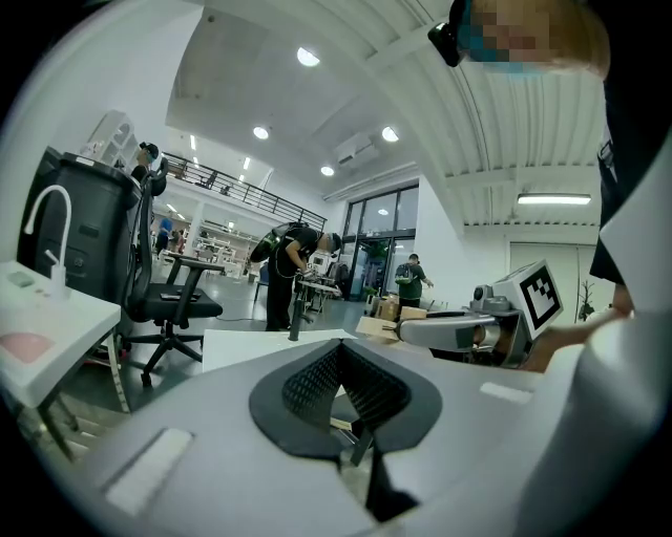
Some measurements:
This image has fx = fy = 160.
<question>how far away is the spot at (292, 199) from the spot at (353, 217)
Measure in m.</question>
<answer>Around 2.63 metres</answer>
<question>Let me check the distance from the spot at (271, 181) to the spot at (334, 221). Measure in m.</question>
<answer>Around 3.06 metres</answer>
<question>Okay, how far behind the spot at (423, 243) does the spot at (302, 157) sit, in m?</question>
<answer>Around 1.23 metres</answer>
<question>Please tell me the depth of the spot at (292, 199) as seen from the camera. Measure in m.</question>
<answer>Around 6.04 metres</answer>
<question>Assess if the spot at (441, 135) is at a larger distance from the camera than the spot at (271, 181). Reply YES or NO.</question>
<answer>NO</answer>
